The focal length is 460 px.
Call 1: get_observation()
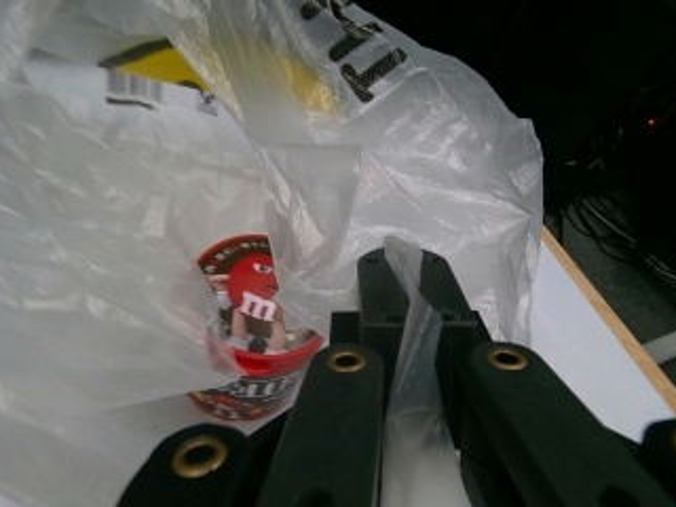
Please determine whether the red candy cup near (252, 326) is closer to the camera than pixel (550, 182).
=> Yes.
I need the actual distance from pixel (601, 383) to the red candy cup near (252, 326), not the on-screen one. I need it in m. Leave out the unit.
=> 0.272
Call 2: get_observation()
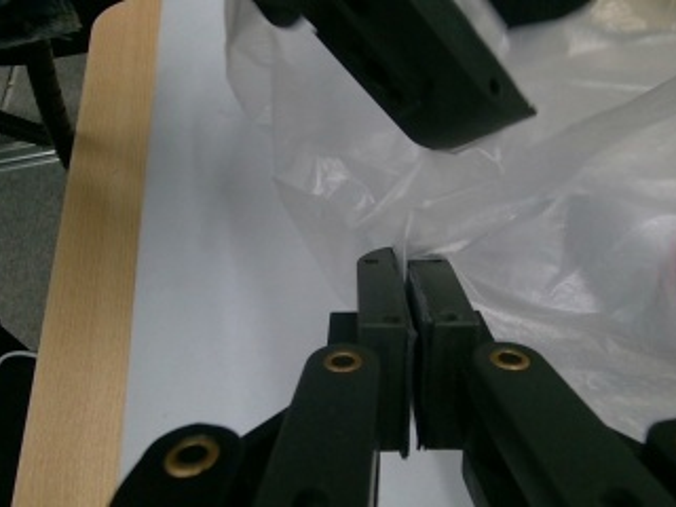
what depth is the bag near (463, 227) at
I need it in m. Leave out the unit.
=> 0.164
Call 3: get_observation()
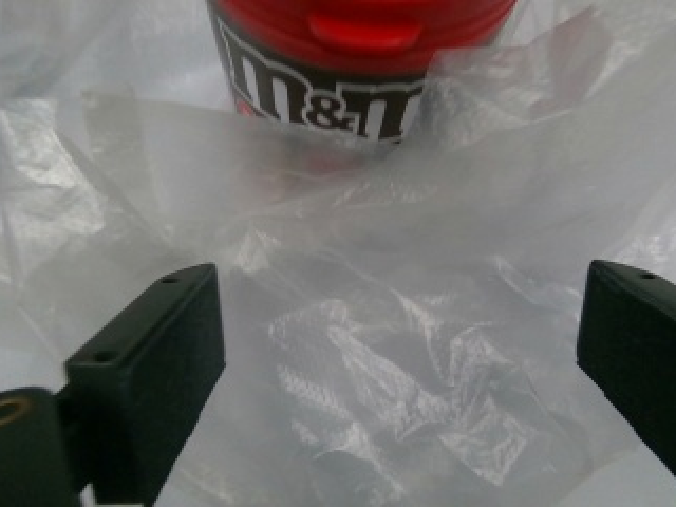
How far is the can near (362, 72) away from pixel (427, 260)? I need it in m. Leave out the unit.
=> 0.065
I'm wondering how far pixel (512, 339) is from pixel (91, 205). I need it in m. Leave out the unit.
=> 0.118
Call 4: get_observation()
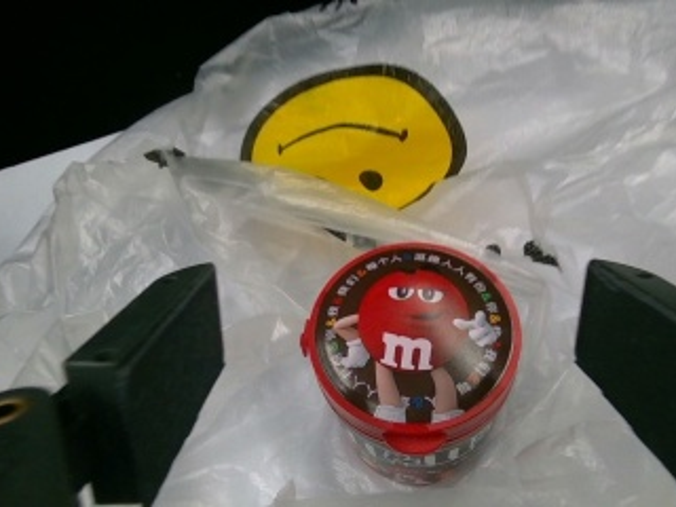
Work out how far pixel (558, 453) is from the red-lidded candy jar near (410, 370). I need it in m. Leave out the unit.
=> 0.092
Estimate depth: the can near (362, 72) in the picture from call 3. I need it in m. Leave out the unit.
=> 0.081
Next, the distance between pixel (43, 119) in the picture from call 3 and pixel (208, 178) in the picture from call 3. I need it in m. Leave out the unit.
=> 0.049
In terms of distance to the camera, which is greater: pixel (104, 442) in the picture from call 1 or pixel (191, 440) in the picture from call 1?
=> pixel (104, 442) in the picture from call 1
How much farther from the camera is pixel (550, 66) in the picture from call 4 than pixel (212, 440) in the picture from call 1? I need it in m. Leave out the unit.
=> 0.107
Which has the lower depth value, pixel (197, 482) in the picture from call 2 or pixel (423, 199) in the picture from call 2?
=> pixel (197, 482) in the picture from call 2
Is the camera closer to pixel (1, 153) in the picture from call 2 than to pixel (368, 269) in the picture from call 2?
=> No.
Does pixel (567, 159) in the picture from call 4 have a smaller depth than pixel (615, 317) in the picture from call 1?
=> Yes.
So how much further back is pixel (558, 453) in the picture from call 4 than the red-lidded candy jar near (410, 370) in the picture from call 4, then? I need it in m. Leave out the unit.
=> 0.046
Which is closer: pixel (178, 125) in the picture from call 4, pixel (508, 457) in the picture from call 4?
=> pixel (508, 457) in the picture from call 4
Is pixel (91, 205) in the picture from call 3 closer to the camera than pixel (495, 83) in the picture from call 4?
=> Yes.
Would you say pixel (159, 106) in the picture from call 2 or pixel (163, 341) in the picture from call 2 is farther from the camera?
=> pixel (159, 106) in the picture from call 2
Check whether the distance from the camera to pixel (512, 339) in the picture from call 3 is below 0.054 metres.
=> No.
